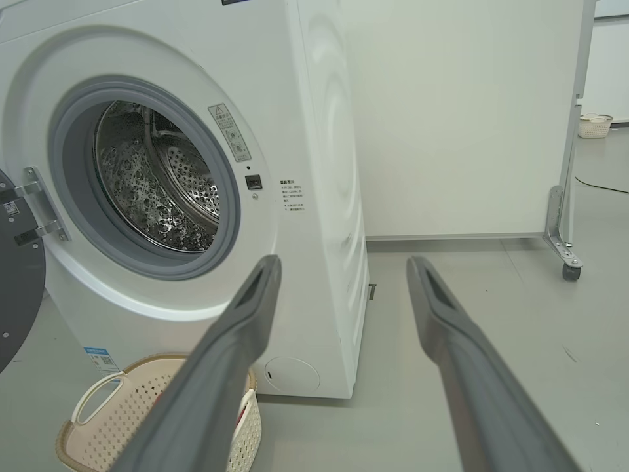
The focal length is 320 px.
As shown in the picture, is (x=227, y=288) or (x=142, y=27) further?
(x=227, y=288)

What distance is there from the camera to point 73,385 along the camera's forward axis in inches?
31.32

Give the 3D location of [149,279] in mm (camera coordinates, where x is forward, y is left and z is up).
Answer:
(599, 305, -80)

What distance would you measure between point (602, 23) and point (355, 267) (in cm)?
318.2

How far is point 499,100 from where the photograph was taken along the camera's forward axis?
2.925 ft

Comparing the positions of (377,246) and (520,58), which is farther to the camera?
(377,246)

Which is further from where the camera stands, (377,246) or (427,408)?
(377,246)

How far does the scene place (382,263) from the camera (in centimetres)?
112.7

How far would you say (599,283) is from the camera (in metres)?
0.851

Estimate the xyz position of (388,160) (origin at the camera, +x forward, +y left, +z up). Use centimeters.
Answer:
(103.1, -22.8, 23.7)

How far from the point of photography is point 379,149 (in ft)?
3.363

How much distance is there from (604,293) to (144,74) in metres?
1.128

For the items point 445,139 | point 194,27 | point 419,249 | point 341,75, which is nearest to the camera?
point 194,27

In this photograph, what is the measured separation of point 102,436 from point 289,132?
1.960 feet

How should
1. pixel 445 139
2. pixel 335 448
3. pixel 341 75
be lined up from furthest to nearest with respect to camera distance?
pixel 445 139, pixel 341 75, pixel 335 448

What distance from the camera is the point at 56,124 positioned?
0.509m

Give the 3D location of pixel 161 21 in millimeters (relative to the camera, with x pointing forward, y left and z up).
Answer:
(401, 181, 252)

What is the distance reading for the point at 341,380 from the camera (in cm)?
60.1

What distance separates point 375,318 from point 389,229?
14.42 inches

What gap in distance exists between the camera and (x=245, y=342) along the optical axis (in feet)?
0.258

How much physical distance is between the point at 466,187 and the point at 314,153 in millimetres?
738

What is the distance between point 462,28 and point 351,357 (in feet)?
2.846

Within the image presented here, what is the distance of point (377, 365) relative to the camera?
2.374ft
